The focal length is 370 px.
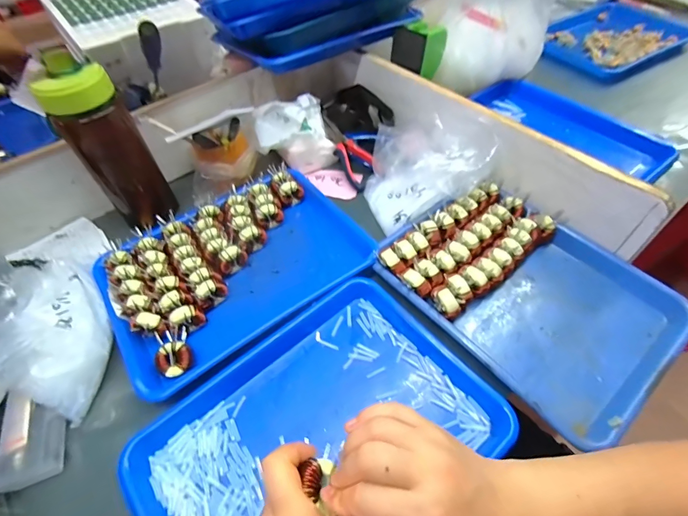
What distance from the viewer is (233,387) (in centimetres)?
42.5

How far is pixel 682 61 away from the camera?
814mm

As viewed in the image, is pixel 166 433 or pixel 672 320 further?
pixel 672 320

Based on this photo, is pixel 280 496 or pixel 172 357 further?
pixel 172 357

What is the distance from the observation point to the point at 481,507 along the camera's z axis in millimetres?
224

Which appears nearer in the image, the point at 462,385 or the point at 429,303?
the point at 462,385

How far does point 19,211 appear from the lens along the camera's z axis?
0.52 metres

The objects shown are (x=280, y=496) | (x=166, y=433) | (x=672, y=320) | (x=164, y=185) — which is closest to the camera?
(x=280, y=496)

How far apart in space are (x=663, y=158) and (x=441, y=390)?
1.763ft

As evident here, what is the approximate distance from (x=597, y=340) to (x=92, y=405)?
1.937 feet

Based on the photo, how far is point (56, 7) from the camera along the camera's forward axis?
74.4 cm

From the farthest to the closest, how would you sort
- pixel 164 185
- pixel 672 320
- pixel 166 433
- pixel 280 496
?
pixel 164 185
pixel 672 320
pixel 166 433
pixel 280 496

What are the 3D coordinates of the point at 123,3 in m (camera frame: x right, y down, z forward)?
(-0.469, -0.543, 0.779)

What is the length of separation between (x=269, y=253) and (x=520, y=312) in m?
0.35

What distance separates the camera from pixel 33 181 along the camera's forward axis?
0.51 metres

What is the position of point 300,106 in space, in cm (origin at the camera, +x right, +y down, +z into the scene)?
(-6.8, -24.0, 57.8)

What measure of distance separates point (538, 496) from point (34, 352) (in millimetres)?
468

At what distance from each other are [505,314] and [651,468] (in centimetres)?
21.2

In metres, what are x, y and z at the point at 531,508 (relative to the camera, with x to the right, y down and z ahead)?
(0.122, 0.163, 0.239)

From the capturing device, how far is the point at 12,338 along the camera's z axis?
371 millimetres

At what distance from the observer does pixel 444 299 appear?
439 millimetres

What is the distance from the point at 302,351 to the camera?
0.44 meters

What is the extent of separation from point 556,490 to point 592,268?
338 mm
